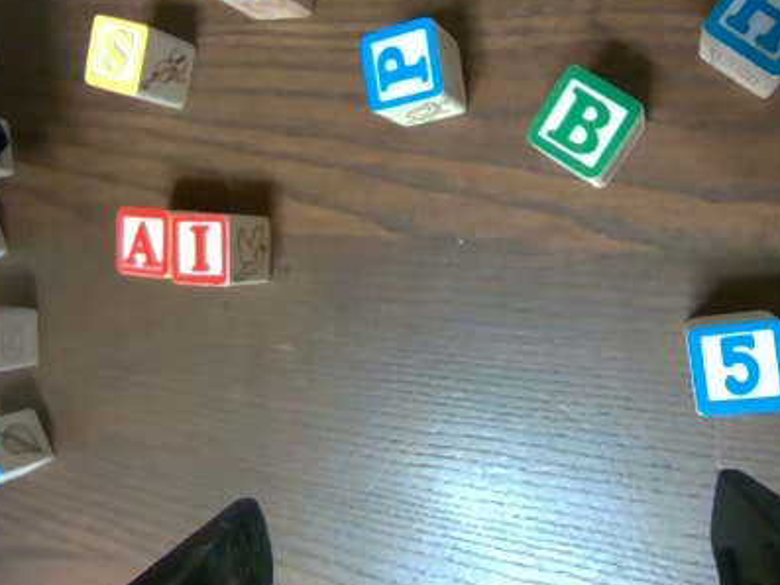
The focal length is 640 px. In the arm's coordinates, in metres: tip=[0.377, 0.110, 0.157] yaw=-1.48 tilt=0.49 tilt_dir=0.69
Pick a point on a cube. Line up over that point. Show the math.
Cube: at (735, 344)
Spot straight below the gripper: (592, 381)
Offset right in the image ≈ 0.050 m
Offset up in the image ≈ 0.019 m
Image right, in the arm's axes = (cos(yaw), sin(yaw)) = (cos(-1.48), sin(-1.48)) = (0.091, -0.996)
Image up, in the arm's axes = (-sin(yaw), cos(yaw)) = (0.996, 0.091)
Move = offset right × image right + offset up × image up = 0.050 × (0.091, -0.996) + 0.019 × (0.996, 0.091) = (0.023, -0.048) m
Goal = tip + move = (0.377, 0.110) + (0.023, -0.048) = (0.400, 0.062) m
Distance to move = √(0.023² + (-0.048)²) = 0.053 m
Already lined up (within 0.02 m)? 0.053 ≥ 0.02, so no
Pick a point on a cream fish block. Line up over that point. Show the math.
Cream fish block: at (142, 61)
Spot straight below the gripper: (592, 381)
Offset right in the image ≈ -0.186 m
Offset up in the image ≈ 0.132 m
Image right, in the arm's axes = (cos(yaw), sin(yaw)) = (cos(-1.48), sin(-1.48)) = (0.091, -0.996)
Image up, in the arm's axes = (-sin(yaw), cos(yaw)) = (0.996, 0.091)
Move = offset right × image right + offset up × image up = -0.186 × (0.091, -0.996) + 0.132 × (0.996, 0.091) = (0.115, 0.197) m
Goal = tip + move = (0.377, 0.110) + (0.115, 0.197) = (0.492, 0.307) m
Distance to move = √(0.115² + 0.197²) = 0.228 m
Already lined up (within 0.02 m)? 0.228 ≥ 0.02, so no
